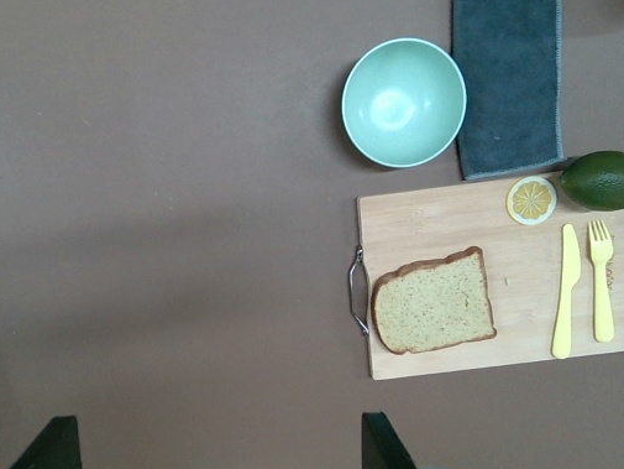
Is the slice narrow enough for gripper fingers that max out at 0.24 meters? Format: JSON
Answer:
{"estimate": true}
When the slice is moved to the wooden cutting board seen at (408, 227), is the motion up or down in the image? Format: JSON
Answer:
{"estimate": "up"}
To be centred horizontally in the shot, must the wooden cutting board seen at (408, 227) move to the right or to the left? Format: JSON
Answer:
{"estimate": "left"}
answer left or right: which way must the slice move to be horizontally centred in the image? Format: JSON
Answer:
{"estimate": "left"}
